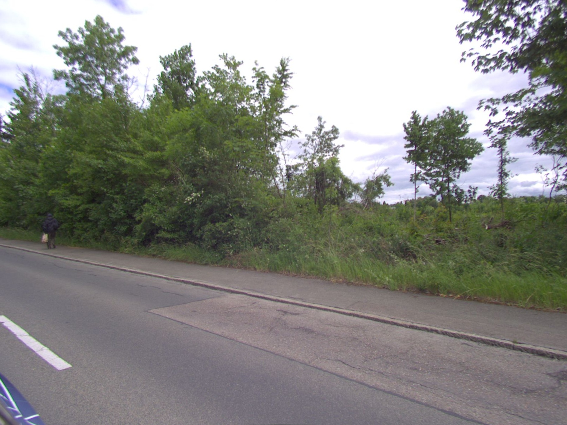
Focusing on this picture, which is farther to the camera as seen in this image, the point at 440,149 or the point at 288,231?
the point at 440,149

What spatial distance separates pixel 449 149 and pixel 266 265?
62.8 feet

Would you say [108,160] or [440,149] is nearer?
[108,160]

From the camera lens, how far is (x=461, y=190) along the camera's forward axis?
24786 mm

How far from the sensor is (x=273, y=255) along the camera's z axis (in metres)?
10.2

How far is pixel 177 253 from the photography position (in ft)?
39.5

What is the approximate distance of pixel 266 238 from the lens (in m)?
11.0

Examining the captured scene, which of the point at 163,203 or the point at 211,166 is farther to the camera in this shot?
the point at 163,203

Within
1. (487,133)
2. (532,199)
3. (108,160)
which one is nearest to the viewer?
(487,133)

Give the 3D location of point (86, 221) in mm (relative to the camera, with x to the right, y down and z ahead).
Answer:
(-9999, 446, 17988)

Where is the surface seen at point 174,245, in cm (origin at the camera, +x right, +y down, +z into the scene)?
(-379, 113, 1231)

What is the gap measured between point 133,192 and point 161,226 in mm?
2594

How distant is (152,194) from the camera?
14.2 metres

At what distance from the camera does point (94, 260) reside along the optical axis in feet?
44.2

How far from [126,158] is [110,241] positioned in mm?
3661

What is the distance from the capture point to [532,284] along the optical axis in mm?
5875

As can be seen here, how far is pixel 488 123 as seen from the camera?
9.23 meters

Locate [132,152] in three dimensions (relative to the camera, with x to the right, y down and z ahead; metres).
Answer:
(-6.50, -2.49, 15.17)

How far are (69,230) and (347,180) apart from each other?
1567 cm

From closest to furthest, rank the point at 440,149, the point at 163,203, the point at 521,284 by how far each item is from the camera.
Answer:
the point at 521,284
the point at 163,203
the point at 440,149

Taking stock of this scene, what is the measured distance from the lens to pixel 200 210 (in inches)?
461

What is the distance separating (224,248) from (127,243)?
20.7 ft

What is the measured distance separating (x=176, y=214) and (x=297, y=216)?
517cm
